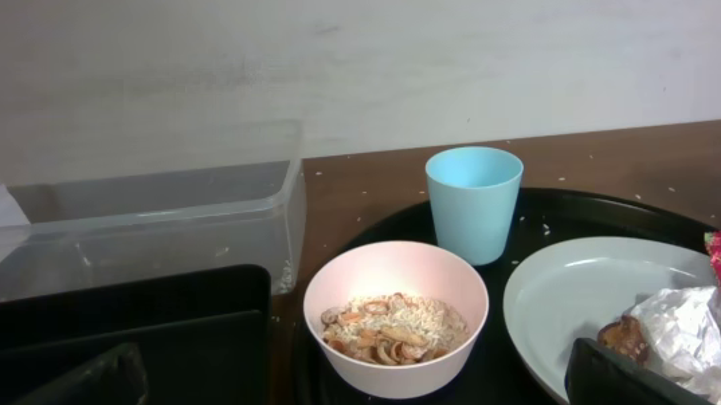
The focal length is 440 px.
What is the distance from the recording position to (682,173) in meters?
0.487

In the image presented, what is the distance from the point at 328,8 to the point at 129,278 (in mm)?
384

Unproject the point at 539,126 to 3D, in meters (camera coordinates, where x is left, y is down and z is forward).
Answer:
(-0.252, -0.107, 0.615)

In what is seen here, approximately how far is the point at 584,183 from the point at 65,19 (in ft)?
2.144

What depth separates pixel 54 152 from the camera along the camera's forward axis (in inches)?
24.55

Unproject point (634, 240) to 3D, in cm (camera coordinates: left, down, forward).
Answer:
(-22.6, 3.2, 35.7)

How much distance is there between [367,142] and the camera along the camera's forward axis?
62.4 centimetres

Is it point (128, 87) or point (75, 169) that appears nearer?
point (128, 87)

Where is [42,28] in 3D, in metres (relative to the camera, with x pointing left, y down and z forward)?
(0.398, -0.217, 0.542)

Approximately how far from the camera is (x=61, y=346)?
34.1 centimetres

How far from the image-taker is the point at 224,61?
566 millimetres

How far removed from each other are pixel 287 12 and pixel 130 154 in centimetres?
30.6

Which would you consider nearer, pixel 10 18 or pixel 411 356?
pixel 411 356

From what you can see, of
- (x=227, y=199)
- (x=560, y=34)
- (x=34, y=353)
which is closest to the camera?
(x=34, y=353)

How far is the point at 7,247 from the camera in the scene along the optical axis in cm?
32.4

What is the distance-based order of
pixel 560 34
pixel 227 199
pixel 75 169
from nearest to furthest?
1. pixel 227 199
2. pixel 560 34
3. pixel 75 169

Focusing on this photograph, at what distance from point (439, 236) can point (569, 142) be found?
0.321 m

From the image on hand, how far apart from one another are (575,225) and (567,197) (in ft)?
0.112

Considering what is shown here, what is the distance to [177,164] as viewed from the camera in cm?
63.5

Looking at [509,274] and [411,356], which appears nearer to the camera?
[411,356]

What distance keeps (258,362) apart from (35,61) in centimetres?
52.3

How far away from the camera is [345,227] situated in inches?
18.09

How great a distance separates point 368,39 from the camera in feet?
1.825
